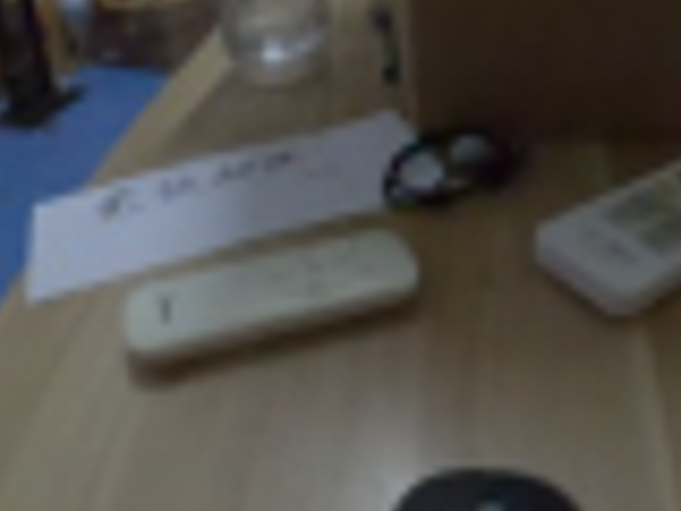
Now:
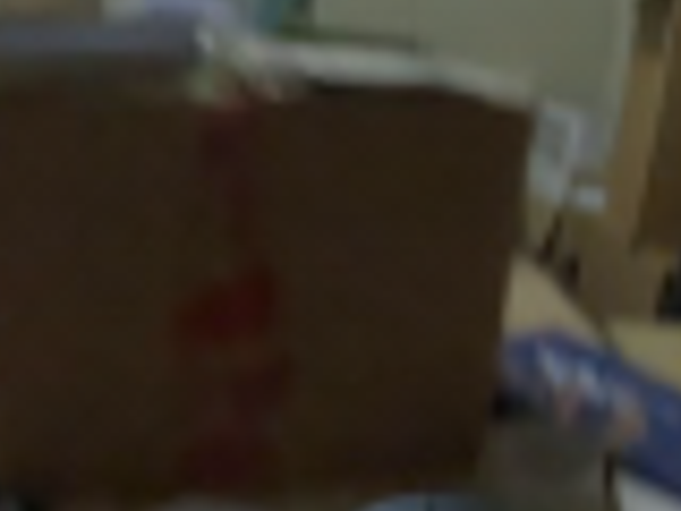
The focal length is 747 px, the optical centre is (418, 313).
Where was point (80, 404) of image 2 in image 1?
out of view
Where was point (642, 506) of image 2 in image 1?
out of view
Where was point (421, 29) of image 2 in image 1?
out of view
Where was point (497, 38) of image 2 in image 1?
out of view
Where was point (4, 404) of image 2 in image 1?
out of view
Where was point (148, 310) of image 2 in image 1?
out of view
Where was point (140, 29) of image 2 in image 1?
out of view
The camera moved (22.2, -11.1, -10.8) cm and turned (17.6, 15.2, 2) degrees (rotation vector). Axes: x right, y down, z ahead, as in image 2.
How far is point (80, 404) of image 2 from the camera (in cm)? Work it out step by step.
Match in image 1: out of view, so can't triangulate
Depth by eye ≈ 49.1 cm
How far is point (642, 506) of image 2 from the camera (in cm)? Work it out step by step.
Match in image 1: out of view, so can't triangulate
Depth by eye ≈ 55.8 cm
